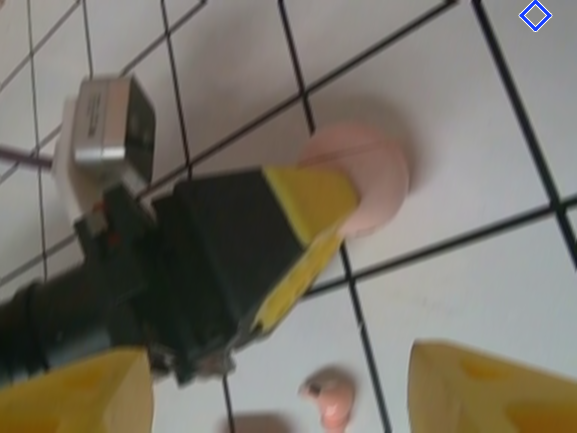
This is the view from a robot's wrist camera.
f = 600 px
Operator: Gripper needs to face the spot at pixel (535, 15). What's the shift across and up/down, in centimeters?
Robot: right 10.6, then up 1.7
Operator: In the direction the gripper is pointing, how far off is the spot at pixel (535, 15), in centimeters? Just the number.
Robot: 16.9
